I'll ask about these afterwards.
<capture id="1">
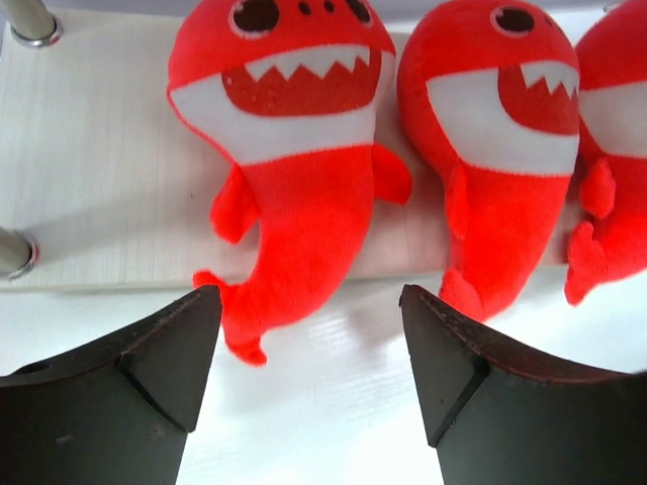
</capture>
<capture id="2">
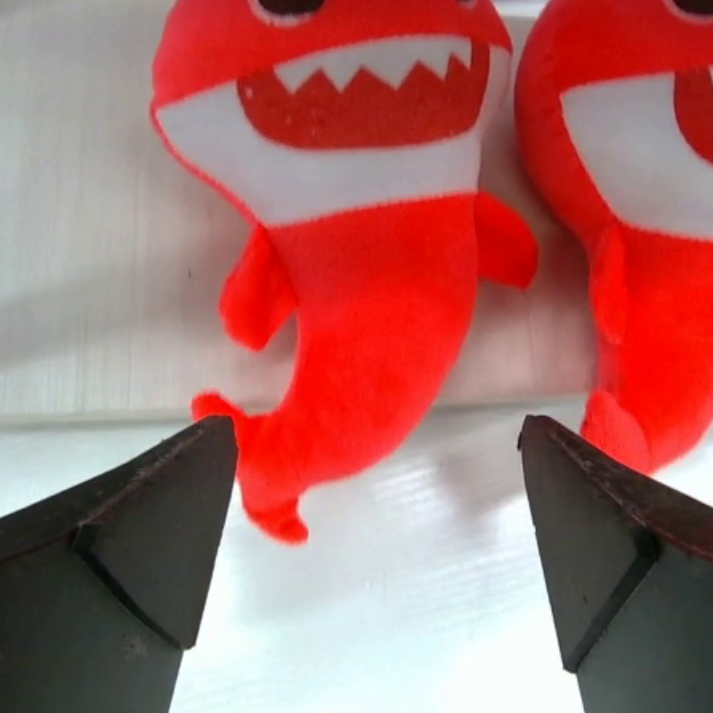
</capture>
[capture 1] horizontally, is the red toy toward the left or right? right
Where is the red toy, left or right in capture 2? right
